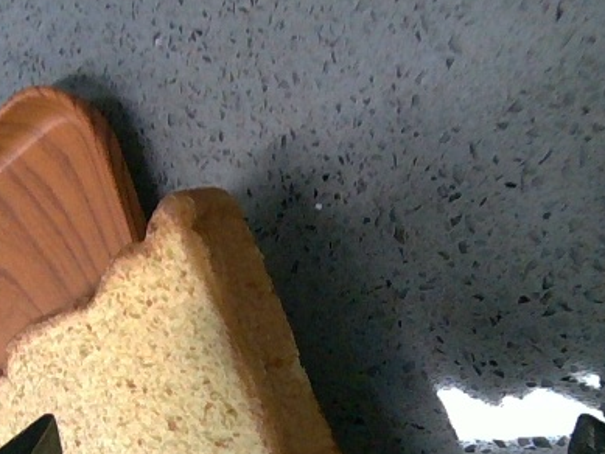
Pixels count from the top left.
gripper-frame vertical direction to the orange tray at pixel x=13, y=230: down
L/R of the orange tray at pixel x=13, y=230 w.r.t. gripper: left
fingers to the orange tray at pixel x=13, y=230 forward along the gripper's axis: 126 mm
